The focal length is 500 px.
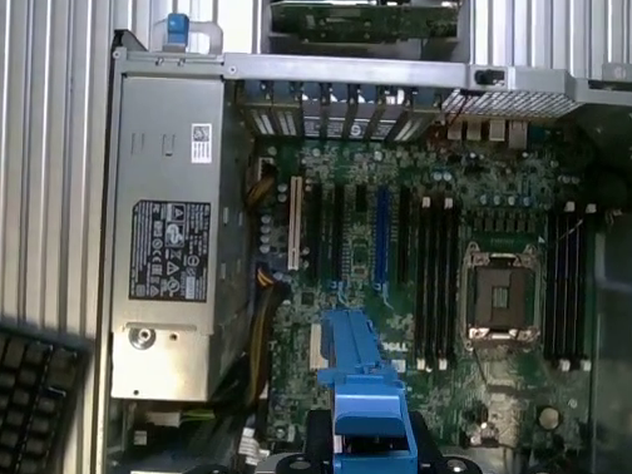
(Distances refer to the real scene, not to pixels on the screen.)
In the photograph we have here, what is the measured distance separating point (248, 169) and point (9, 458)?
34.1 cm

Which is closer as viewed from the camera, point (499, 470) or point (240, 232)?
point (240, 232)

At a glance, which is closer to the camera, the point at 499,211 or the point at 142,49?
the point at 142,49

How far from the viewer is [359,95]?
1.132 ft

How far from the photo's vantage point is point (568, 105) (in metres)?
0.36

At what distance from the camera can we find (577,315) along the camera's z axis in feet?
1.53

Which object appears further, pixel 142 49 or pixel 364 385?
pixel 142 49

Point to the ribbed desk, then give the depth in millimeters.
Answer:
(25, 79), 490 millimeters

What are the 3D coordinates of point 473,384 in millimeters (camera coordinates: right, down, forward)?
(151, 141, 468)

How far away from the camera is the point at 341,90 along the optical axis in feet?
1.11

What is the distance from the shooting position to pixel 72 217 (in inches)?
19.24

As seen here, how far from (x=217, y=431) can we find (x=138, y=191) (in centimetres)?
20.6

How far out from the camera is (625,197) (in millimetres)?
425

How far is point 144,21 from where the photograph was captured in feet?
1.59

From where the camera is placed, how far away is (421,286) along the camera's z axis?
1.533 feet

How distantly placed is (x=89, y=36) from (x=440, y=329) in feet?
1.46

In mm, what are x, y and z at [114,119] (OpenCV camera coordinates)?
(-129, -75, 318)

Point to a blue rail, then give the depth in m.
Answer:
(360, 393), 0.128 m

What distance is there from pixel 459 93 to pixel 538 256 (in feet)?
0.69

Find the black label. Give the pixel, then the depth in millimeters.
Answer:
(169, 243), 321 millimeters
